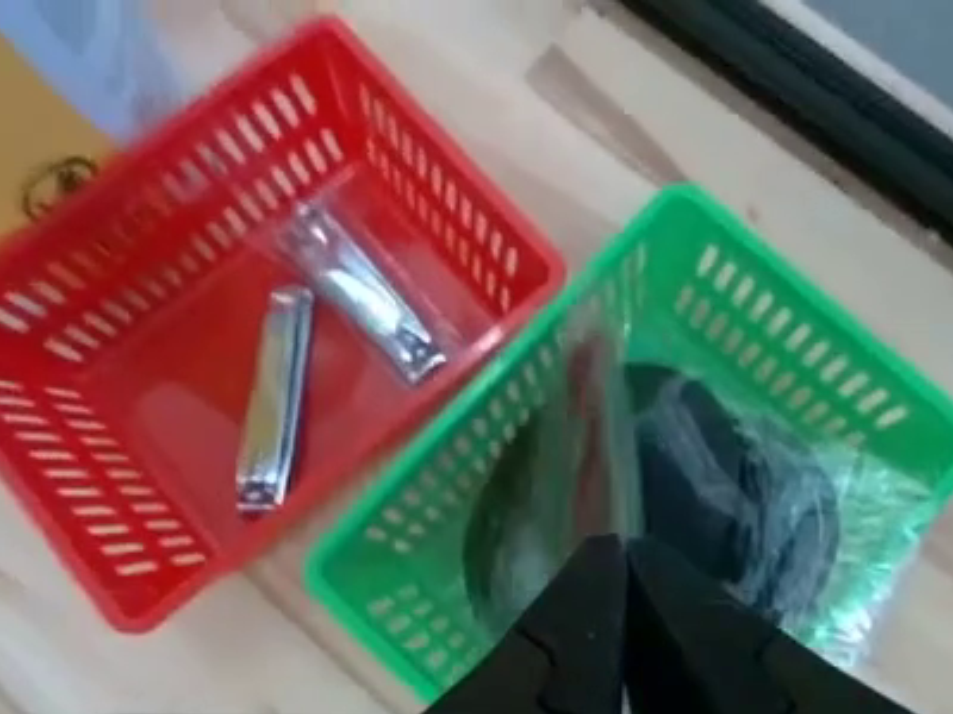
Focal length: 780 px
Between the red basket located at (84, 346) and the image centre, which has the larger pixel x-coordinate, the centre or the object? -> the centre
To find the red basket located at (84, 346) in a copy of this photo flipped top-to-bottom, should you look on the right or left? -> left
